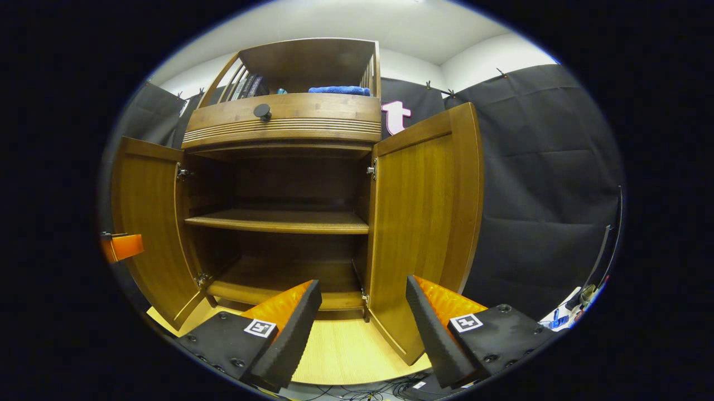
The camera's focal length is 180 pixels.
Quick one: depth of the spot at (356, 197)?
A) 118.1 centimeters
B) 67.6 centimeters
B) 67.6 centimeters
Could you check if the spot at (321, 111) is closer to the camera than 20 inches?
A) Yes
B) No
A) Yes
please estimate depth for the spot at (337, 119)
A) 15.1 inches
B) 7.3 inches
A) 15.1 inches
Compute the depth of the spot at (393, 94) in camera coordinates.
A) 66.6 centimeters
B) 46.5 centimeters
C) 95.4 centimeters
C) 95.4 centimeters
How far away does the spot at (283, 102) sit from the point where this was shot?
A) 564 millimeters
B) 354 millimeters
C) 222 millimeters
B) 354 millimeters
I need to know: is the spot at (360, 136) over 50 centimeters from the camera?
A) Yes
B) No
B) No
